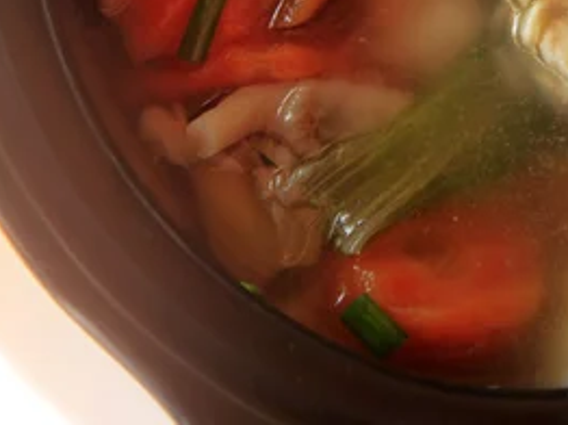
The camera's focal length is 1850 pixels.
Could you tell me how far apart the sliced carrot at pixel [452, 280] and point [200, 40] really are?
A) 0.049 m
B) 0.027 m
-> A
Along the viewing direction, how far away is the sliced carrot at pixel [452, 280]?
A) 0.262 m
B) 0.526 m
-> A
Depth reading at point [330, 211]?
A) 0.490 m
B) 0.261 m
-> B
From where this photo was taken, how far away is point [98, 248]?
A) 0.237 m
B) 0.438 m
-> A
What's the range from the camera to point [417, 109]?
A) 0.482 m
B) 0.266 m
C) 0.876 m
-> B
